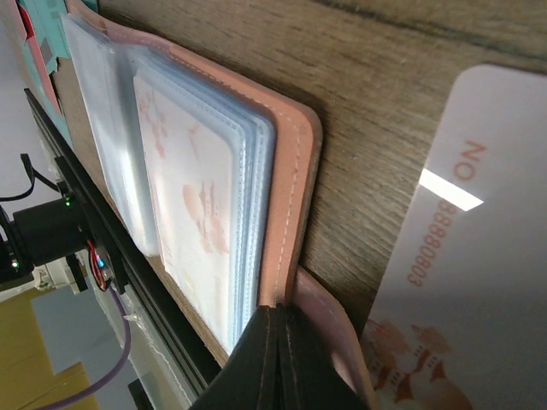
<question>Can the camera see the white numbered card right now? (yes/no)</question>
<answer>Yes</answer>
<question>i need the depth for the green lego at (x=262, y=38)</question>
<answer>Green lego not found</answer>
